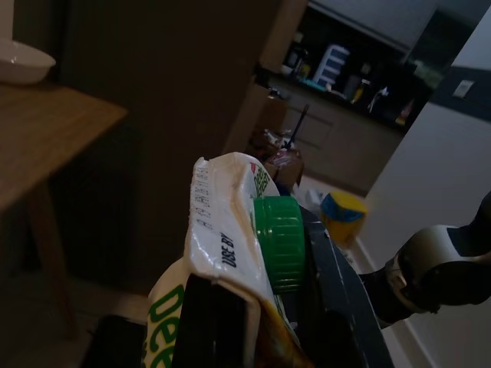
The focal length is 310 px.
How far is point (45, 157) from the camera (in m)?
0.48
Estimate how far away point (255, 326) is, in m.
0.06
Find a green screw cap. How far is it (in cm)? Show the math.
Location: (280, 242)
Edges: (276, 197), (286, 292)
Size in the image = √((286 - 276)² + (292 - 197)²) = 96 px
Physical size ≈ 2.5 cm
Distance from the camera = focal length · physical size / size in the image = 310 · 2.5 / 96 = 8.1 cm
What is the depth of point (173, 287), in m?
0.08
